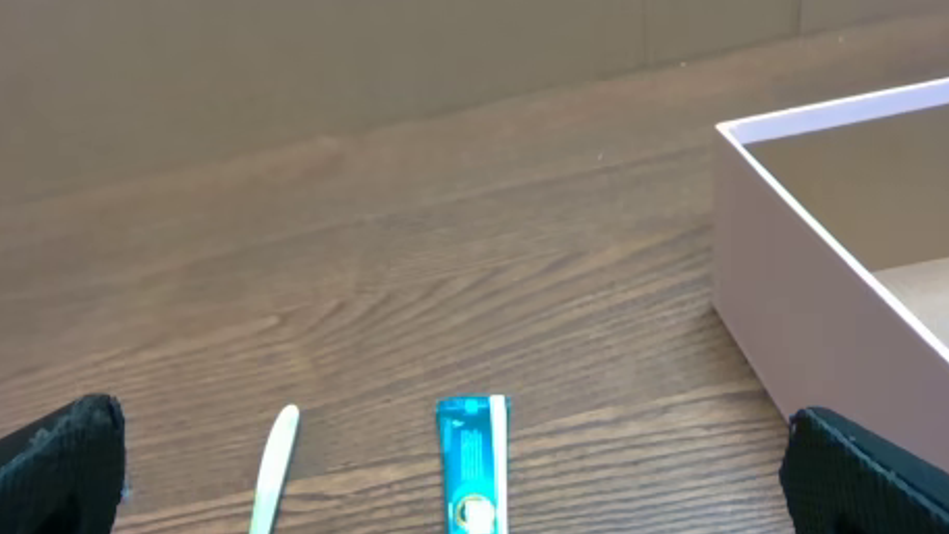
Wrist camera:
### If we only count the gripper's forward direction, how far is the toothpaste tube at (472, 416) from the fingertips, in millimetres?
155 mm more.

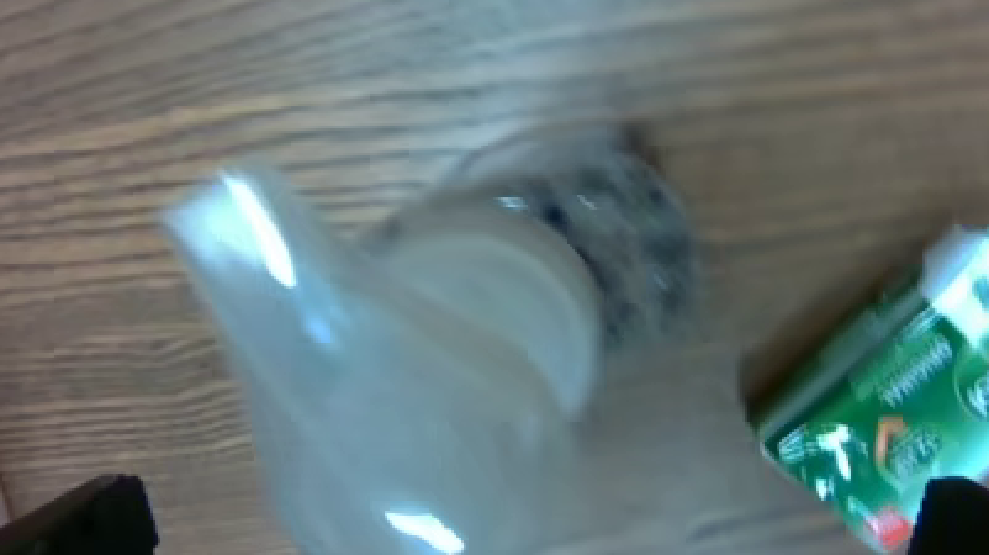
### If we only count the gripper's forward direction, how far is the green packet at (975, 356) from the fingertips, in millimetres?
114 mm more.

